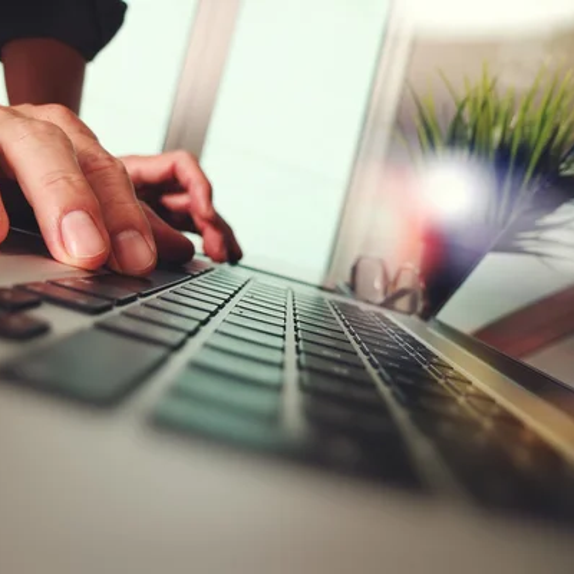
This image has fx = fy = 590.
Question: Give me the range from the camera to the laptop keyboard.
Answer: 9.1 centimetres

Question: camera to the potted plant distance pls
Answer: 45.1 centimetres

